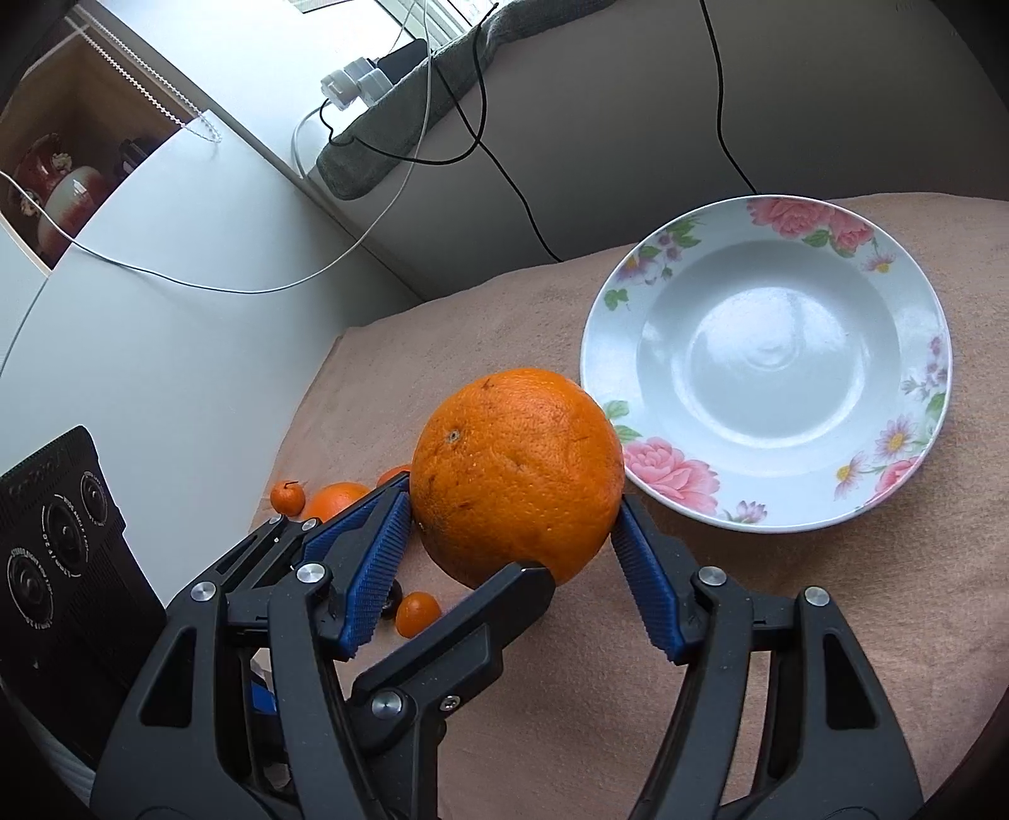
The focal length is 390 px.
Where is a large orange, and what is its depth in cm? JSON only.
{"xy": [516, 474], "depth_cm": 9.3}
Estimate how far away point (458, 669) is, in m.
0.07
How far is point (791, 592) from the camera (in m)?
0.10
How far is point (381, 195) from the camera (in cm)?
43.2
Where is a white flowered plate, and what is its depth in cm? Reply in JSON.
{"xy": [765, 351], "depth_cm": 15.4}
